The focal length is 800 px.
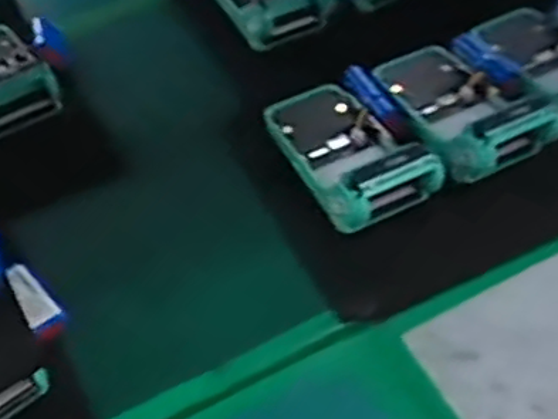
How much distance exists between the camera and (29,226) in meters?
0.734

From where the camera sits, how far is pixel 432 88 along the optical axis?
69.4 cm

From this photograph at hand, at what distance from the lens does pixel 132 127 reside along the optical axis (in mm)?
747

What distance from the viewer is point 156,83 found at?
773mm

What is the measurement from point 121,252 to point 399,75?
300mm

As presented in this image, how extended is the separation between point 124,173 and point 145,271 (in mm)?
92

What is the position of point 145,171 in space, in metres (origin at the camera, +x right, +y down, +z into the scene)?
(-0.120, -0.035, 0.721)

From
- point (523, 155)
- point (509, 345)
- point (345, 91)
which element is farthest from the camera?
point (345, 91)

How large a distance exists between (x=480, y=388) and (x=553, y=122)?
21.1cm

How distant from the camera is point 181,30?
0.845 metres

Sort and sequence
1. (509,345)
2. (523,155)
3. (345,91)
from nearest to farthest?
(509,345) < (523,155) < (345,91)

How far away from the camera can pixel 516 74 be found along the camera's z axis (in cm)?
69.2

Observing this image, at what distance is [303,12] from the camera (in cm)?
78.6

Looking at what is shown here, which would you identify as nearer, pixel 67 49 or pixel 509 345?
pixel 509 345

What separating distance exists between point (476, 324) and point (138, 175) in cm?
32.6

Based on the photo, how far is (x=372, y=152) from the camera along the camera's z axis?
0.652 m

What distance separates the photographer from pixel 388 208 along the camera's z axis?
61.8 cm

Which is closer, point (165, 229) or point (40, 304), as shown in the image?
point (40, 304)

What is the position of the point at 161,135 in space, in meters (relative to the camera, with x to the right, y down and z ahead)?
(-0.108, -0.068, 0.738)

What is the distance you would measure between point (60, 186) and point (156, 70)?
15.4cm

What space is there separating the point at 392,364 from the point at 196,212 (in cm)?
22.9

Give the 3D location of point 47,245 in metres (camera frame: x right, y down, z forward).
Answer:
(-0.213, 0.033, 0.740)
